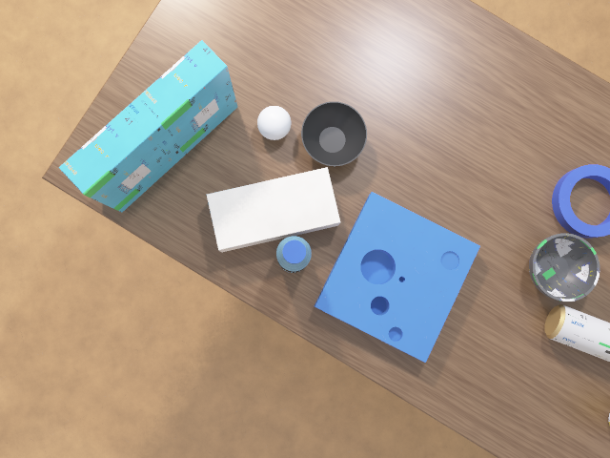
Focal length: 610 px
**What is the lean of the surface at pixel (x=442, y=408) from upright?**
90°

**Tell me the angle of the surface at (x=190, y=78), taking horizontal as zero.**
0°

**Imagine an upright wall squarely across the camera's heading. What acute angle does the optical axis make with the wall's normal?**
84°

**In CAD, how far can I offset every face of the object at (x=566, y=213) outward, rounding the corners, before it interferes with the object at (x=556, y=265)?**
1.6cm

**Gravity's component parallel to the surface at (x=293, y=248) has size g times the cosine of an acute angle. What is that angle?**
90°

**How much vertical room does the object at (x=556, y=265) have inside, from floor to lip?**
4.3cm

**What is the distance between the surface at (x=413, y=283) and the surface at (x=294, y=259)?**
20.8cm

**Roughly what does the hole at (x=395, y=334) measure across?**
2.1cm

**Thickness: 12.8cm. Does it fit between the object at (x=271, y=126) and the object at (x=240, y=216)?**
no

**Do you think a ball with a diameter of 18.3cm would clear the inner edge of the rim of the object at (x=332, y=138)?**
no

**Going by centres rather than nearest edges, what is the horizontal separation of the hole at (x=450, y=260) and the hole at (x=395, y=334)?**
13.4cm

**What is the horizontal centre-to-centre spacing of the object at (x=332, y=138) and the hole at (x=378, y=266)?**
20.5cm

